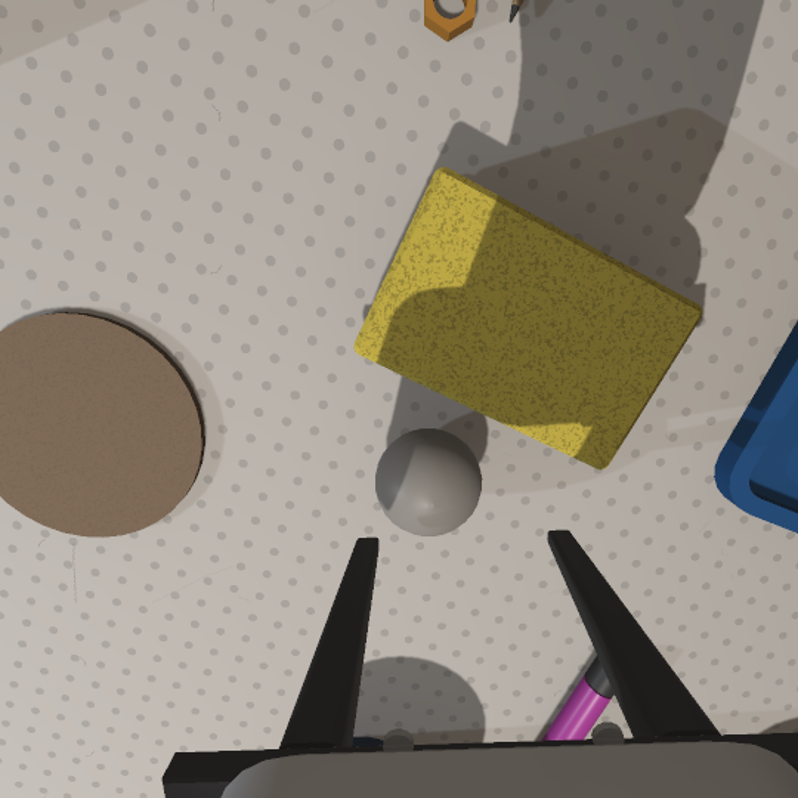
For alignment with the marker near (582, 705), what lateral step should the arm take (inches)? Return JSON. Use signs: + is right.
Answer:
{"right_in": 2.3}
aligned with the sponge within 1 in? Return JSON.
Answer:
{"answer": false}
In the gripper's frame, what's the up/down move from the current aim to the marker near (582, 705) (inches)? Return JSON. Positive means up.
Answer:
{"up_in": -4.0}
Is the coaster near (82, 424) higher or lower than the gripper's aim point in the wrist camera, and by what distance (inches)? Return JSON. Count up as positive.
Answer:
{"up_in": 1.1}
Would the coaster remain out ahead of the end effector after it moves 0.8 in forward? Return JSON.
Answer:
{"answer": true}
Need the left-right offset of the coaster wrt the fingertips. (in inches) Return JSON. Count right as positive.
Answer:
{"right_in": -5.7}
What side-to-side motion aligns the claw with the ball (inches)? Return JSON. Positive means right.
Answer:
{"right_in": -0.5}
